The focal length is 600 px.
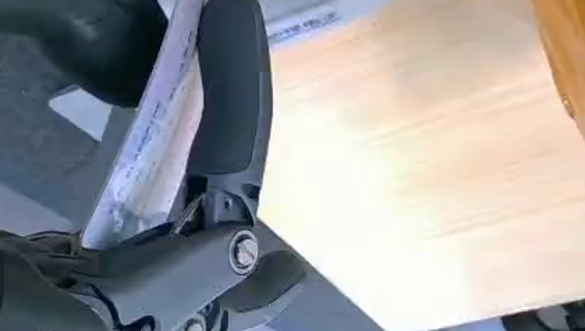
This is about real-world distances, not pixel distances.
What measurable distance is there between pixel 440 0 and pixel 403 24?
1.6cm

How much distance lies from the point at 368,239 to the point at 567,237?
144 mm

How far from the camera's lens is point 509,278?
0.516 m

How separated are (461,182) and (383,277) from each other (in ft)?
0.444

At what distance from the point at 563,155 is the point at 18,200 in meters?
1.659

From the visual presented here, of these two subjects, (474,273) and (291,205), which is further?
(474,273)

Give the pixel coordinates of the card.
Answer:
(166, 82)

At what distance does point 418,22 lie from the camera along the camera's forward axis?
250 millimetres

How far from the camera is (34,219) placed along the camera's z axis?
1.817 meters

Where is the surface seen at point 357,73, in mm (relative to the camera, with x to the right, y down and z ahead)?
(27, -41, 270)

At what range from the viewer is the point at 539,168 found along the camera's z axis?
36.9 cm

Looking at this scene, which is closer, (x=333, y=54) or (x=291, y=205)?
(x=333, y=54)

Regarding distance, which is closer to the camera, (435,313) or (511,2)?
(511,2)

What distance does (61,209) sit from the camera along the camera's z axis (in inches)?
70.44

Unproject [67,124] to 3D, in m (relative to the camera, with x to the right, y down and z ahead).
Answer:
(-0.563, -0.101, 1.440)

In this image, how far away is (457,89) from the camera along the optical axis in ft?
0.961

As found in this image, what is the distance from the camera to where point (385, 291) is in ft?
1.665

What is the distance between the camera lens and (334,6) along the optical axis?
0.192 metres
